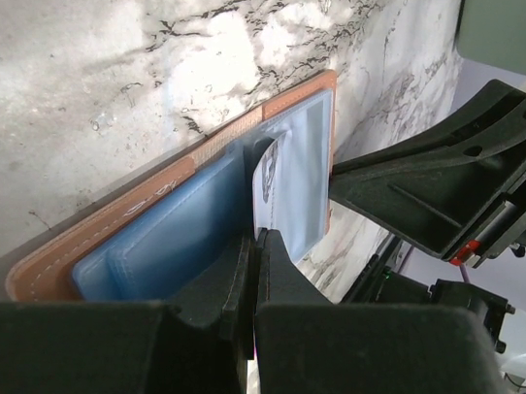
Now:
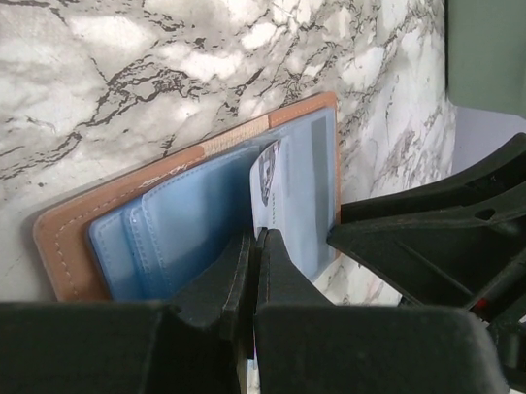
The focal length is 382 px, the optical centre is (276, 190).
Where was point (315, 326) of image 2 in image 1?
on the gripper
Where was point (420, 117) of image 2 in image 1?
[423, 61]
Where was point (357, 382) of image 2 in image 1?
on the gripper
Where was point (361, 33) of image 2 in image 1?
out of view
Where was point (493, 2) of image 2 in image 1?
out of view
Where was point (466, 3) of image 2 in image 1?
out of view
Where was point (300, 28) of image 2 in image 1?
out of view
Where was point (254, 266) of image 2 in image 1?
on the gripper
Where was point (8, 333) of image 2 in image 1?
on the gripper
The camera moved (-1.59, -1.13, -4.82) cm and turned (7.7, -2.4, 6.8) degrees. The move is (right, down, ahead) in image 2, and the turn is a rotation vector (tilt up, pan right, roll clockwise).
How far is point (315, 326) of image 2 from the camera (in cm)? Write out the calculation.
Same point in image 1: it moves with the camera, so can't triangulate
Estimated depth ≈ 3.3 cm
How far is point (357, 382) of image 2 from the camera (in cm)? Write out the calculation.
Same point in image 1: it moves with the camera, so can't triangulate
Estimated depth ≈ 3.0 cm
